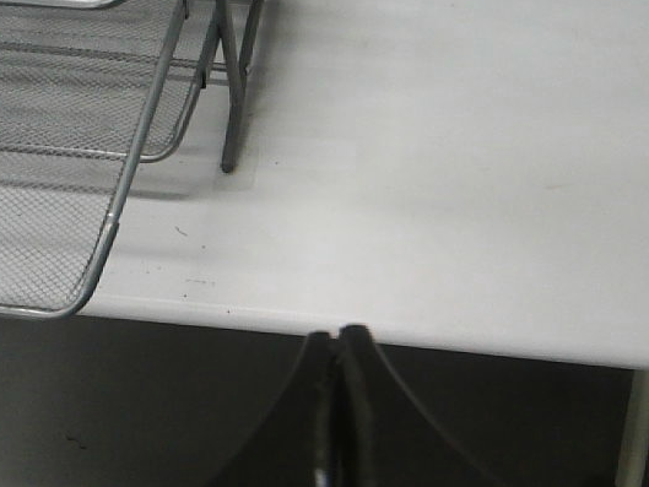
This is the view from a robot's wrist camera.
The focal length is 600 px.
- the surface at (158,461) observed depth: 975 mm
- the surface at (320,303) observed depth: 404 mm
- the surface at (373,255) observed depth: 419 mm
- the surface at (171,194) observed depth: 446 mm
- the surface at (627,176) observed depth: 445 mm
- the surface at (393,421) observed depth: 81 mm
